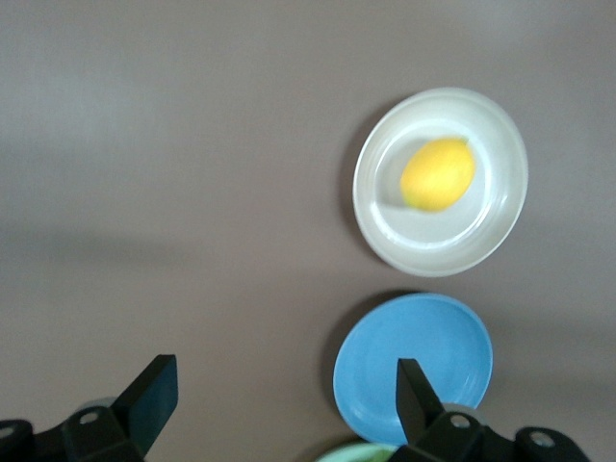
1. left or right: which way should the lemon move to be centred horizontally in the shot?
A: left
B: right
A
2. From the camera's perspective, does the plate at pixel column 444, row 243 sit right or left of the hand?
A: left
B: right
B
